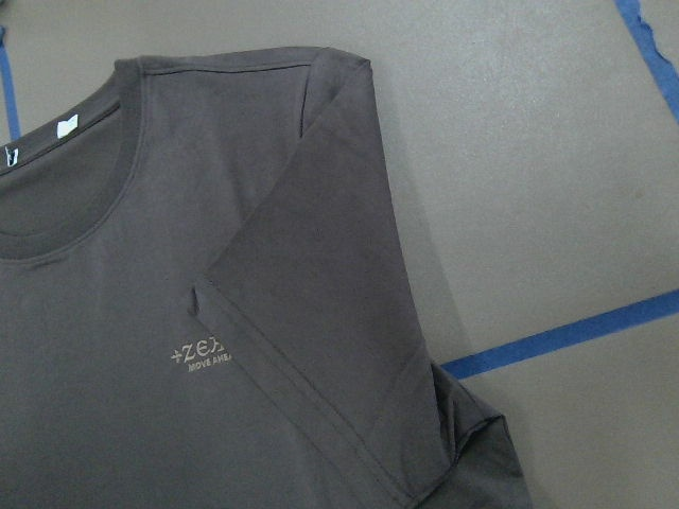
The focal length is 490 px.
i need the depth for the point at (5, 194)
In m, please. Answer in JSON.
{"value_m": 0.366}

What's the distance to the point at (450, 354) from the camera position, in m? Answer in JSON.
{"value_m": 0.255}

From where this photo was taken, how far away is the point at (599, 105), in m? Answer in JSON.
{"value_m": 0.249}

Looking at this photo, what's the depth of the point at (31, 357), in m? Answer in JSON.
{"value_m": 0.336}

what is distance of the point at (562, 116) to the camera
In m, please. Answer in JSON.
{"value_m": 0.253}

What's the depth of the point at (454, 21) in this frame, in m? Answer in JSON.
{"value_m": 0.279}

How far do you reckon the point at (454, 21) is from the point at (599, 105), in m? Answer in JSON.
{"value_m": 0.093}

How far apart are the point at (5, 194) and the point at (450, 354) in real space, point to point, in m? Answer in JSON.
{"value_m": 0.341}

